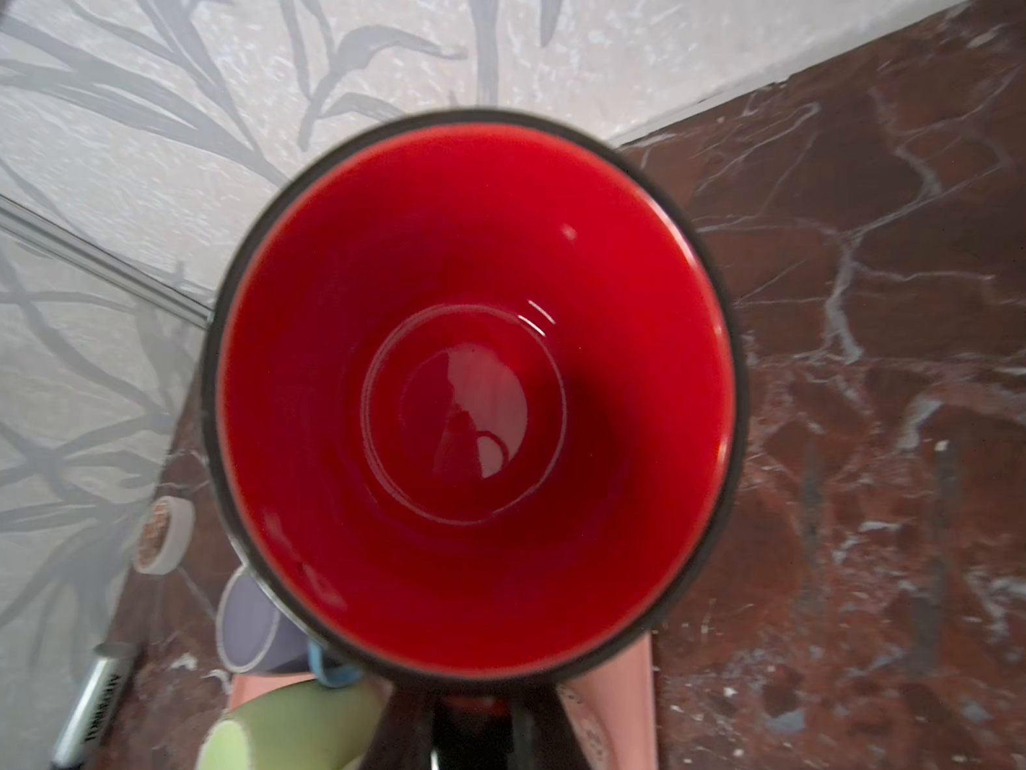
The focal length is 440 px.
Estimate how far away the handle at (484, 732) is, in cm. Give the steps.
Physical size ≈ 2.8 cm
Edges: (376, 732), (573, 732)
Apparent size = 573 − 376 = 197 px
Distance from the camera = focal length × physical size ÷ apparent size = 440 × 2.8 ÷ 197 = 6.3 cm
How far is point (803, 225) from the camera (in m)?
0.294
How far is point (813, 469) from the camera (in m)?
0.247
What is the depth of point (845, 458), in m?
0.241
